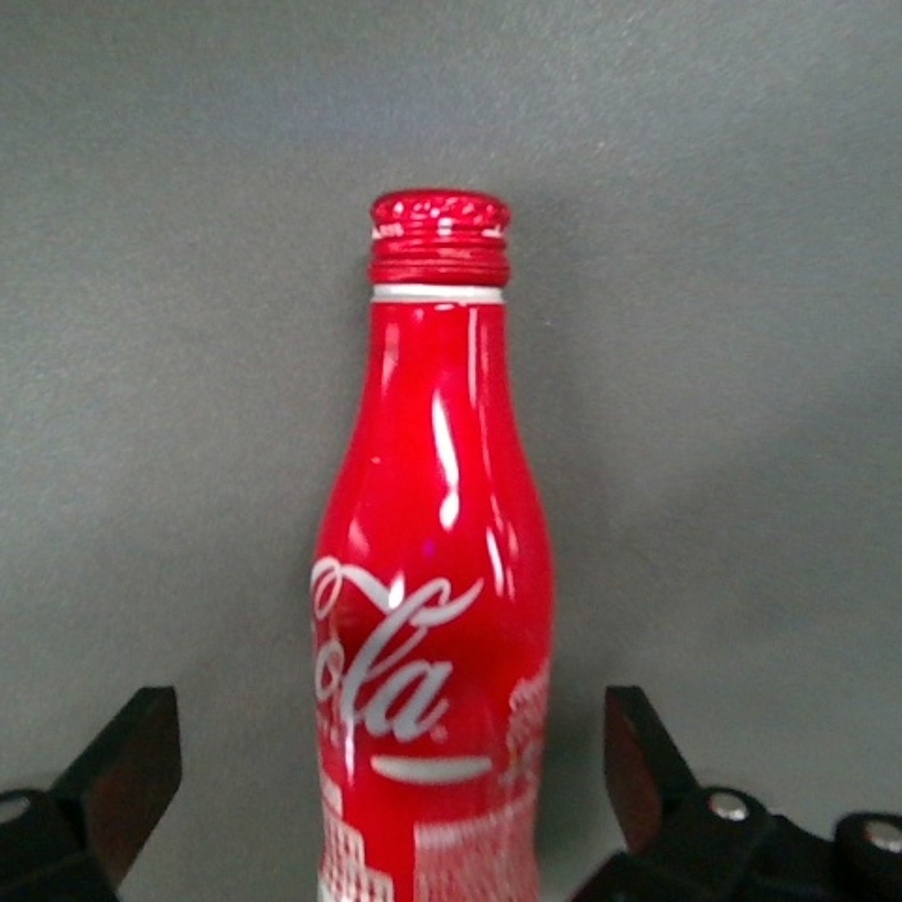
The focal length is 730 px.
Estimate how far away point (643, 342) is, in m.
0.171
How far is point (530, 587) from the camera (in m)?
0.136
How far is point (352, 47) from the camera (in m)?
0.161
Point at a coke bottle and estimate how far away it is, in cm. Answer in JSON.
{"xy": [431, 572], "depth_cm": 12.6}
